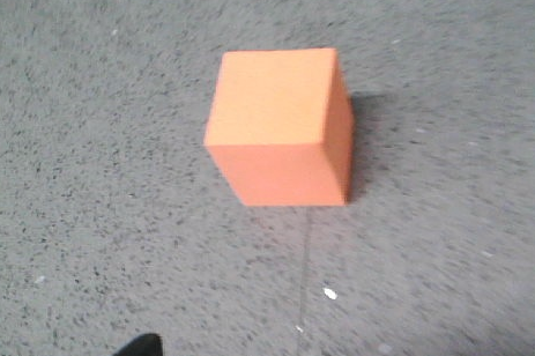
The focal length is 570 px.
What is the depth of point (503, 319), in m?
0.279
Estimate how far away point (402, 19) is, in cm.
38.4
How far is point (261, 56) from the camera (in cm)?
30.3
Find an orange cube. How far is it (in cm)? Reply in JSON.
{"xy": [280, 128], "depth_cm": 27.7}
